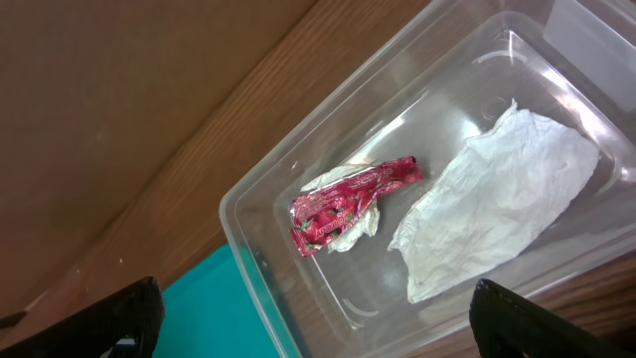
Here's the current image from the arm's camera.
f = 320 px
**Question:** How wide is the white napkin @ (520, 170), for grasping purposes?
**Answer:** Maybe 0.089 meters.

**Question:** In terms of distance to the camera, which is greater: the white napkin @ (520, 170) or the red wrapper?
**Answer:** The red wrapper is deeper.

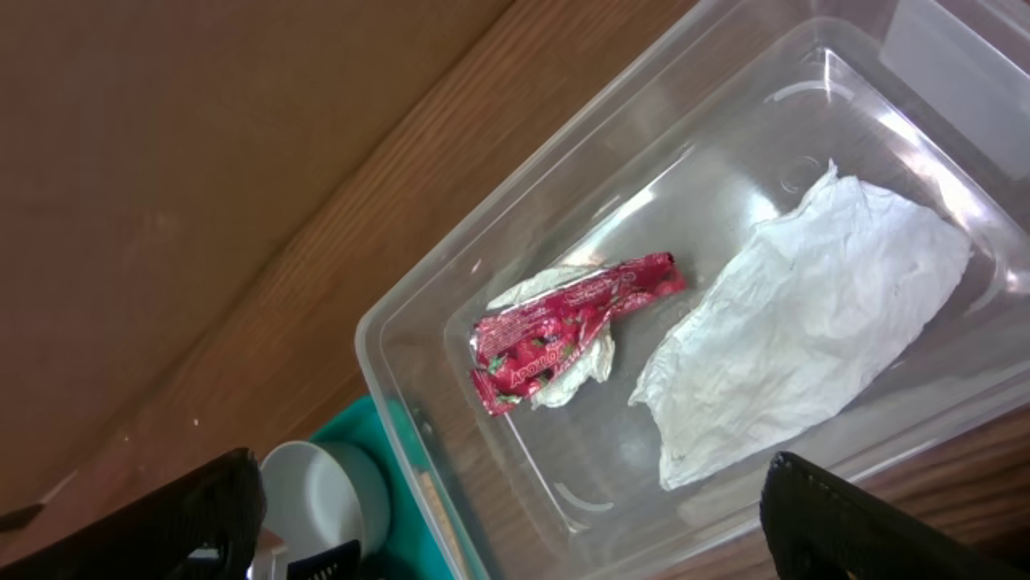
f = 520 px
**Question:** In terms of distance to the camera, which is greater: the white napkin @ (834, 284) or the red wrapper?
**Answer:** The red wrapper is deeper.

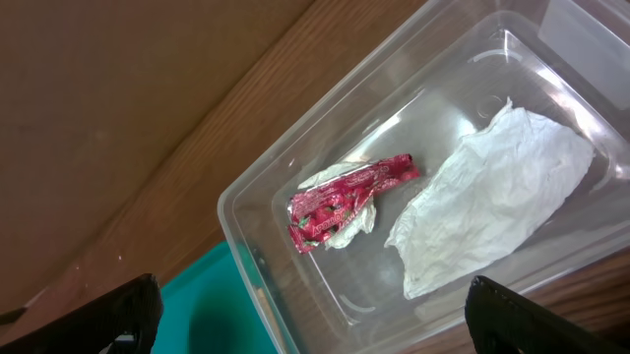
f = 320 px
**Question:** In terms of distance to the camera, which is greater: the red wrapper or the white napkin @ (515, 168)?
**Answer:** The red wrapper is deeper.

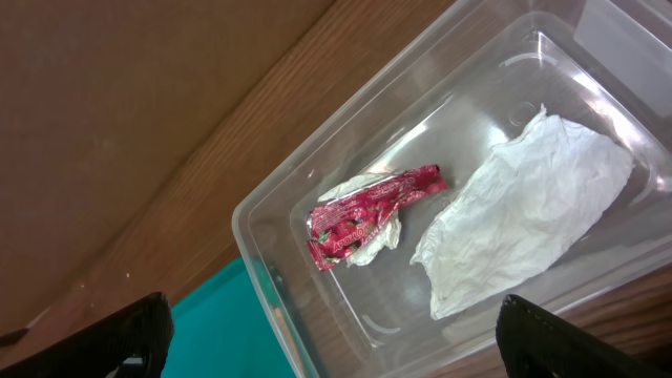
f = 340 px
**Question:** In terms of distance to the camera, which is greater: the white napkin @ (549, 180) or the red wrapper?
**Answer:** The red wrapper is deeper.

